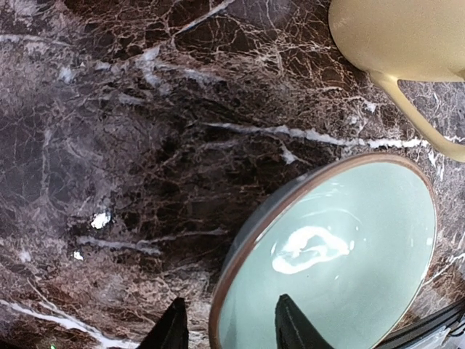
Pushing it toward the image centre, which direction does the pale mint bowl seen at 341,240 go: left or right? Left.
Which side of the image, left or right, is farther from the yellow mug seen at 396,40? Left.
